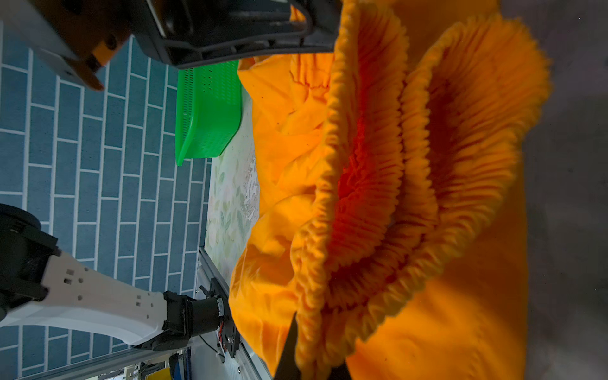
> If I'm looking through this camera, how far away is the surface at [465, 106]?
about 7.8 cm
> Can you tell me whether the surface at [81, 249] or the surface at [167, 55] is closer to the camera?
the surface at [167, 55]
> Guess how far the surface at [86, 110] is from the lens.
about 51.7 cm
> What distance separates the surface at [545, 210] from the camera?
about 10.1 cm
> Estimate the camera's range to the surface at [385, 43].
about 7.7 cm
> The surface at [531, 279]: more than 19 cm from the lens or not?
no
